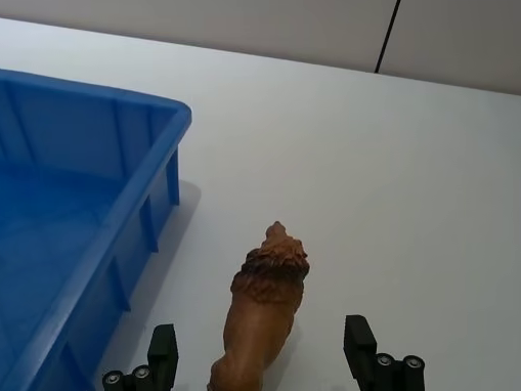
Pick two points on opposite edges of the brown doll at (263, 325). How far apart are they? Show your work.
True size ~ 2.9 cm
Edge pixels: (228, 313), (288, 335)
Size in the image = sqrt((288 - 228)**2 + (335 - 313)**2) = 64 px
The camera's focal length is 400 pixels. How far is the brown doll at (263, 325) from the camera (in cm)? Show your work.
Depth = focal length * true size / size in the image = 400 * 2.9 / 64 = 18.1 cm
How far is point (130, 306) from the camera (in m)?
0.229
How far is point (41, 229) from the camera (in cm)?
26.8
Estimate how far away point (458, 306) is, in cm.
26.1
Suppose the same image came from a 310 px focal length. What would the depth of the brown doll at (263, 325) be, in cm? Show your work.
Depth = focal length * true size / size in the image = 310 * 2.9 / 64 = 14.0 cm
